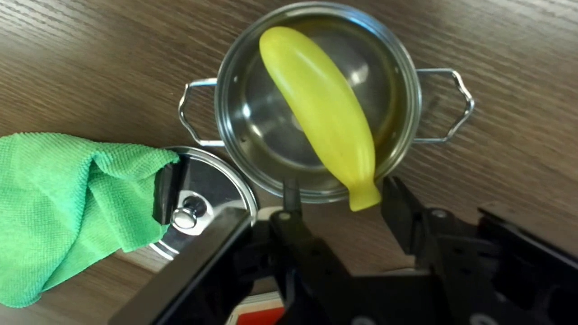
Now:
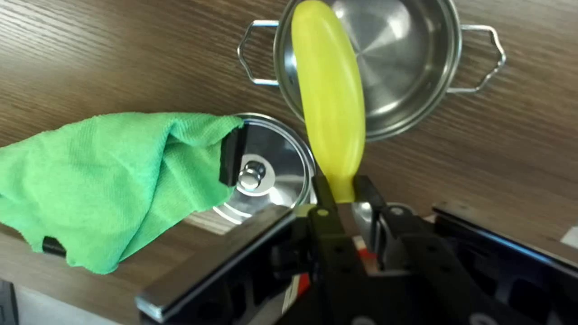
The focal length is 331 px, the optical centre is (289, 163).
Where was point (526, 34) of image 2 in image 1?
[488, 92]
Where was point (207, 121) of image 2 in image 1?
[137, 153]
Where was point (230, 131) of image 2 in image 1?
[162, 166]
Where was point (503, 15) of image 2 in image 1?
[464, 70]
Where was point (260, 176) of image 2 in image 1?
[196, 216]
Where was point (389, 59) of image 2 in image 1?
hidden
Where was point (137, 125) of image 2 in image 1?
[57, 152]
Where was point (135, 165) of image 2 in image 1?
[55, 195]
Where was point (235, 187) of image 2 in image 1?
[170, 224]
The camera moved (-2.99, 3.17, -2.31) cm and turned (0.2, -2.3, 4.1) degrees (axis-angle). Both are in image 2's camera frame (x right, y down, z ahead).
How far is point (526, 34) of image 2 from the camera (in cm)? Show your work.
In image 1: (488, 92)
Lens distortion: small
With the camera's turn undone = (488, 92) rotated by (-0.2, 2.3, -4.1) degrees = (501, 77)
Disparity in y = 77 - 34 = 43 px
Pixels from centre = 77 - 163 = -86 px
Depth = (focal length * move down - pixels from centre * move ahead) / disparity = (331 * 3.17 - (-86) * (-2.31)) / 43 = (1049.27 - 198.66) / 43 = 850.61 / 43 = 19.8 cm
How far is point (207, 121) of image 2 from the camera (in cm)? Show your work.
In image 1: (137, 153)
Lens distortion: small
With the camera's turn undone = (137, 153) rotated by (-0.2, 2.3, -4.1) degrees = (153, 165)
Disparity in x = 153 - 207 = -54 px
Pixels from centre = 153 - 289 = -136 px
Depth = (focal length * move right - pixels from centre * move ahead) / disparity = (331 * (-2.99) - (-136) * (-2.31)) / (-54) = (-989.69 - 314.16) / (-54) = -1303.85 / (-54) = 24.1 cm
